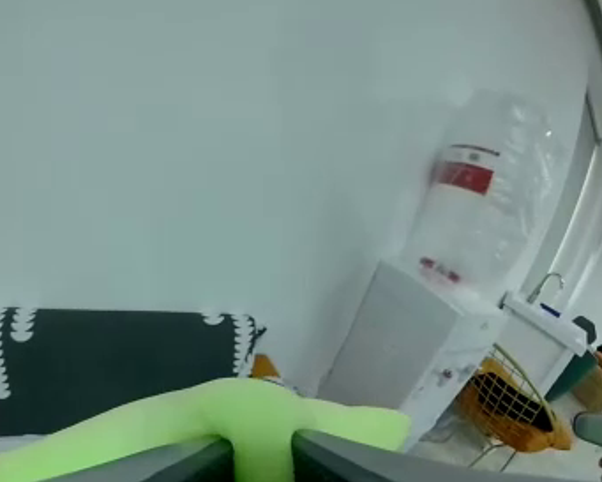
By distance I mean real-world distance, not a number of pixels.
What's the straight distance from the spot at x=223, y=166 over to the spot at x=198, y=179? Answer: Around 49 millimeters
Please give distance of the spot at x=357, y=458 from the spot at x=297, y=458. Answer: Around 23 millimeters
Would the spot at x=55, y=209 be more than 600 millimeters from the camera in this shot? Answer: No
